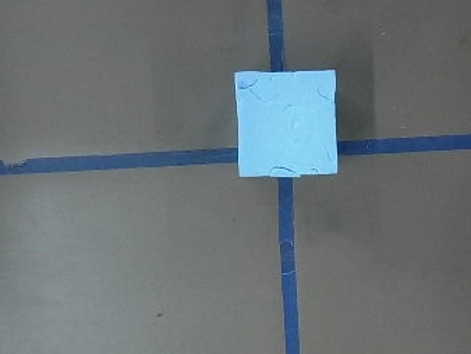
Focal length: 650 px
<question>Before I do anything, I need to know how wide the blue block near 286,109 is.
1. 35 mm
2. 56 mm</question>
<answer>2.</answer>
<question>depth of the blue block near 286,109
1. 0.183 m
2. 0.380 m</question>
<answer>2.</answer>
